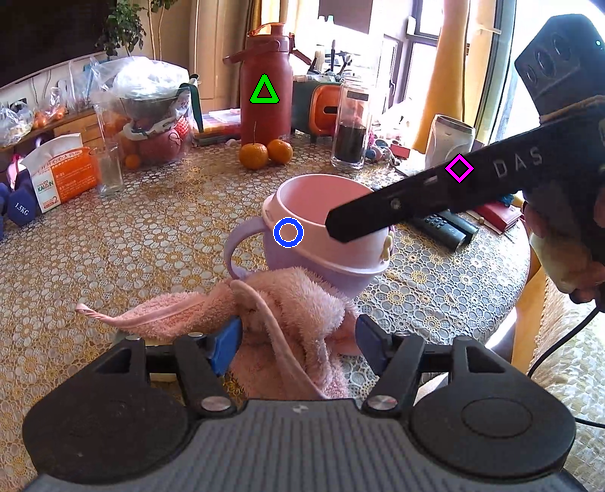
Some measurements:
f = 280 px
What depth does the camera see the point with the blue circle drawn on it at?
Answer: 17.6 cm.
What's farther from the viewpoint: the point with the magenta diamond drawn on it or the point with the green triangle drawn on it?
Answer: The point with the green triangle drawn on it.
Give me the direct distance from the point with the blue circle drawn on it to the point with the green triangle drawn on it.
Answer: 39.6 cm.
